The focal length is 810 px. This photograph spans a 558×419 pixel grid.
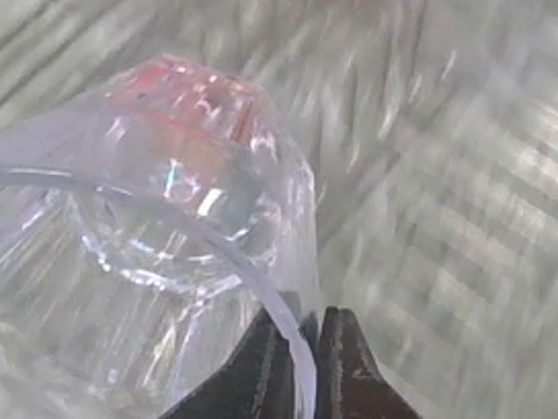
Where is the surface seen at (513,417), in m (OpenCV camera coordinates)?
(0.123, 0.109, 0.409)

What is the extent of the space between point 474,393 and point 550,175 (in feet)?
0.470

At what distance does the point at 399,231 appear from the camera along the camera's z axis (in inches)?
18.31

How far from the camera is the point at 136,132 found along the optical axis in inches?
5.60

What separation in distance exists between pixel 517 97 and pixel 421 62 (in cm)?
6.6

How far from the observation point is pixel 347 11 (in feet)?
1.782

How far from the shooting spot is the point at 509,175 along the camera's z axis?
18.70 inches

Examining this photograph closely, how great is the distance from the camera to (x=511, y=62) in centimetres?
51.2

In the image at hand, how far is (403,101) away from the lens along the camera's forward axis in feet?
1.660

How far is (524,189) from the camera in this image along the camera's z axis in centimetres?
47.0

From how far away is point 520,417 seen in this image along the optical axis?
0.409 m

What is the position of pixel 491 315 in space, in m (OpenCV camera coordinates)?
(0.118, 0.059, 0.436)

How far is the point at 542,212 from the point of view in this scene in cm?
46.1

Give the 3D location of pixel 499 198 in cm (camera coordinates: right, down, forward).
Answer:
(13.1, -0.7, 46.8)

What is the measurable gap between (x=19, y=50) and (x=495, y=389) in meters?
0.374
